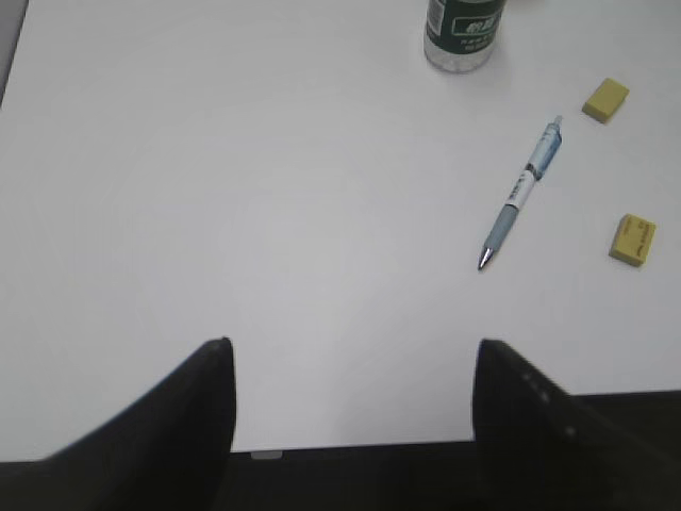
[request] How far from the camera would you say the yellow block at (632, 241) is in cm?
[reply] 37.5 centimetres.
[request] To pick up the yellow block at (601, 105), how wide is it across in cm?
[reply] 2.2 centimetres.
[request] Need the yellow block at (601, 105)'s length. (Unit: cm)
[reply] 3.3 centimetres.
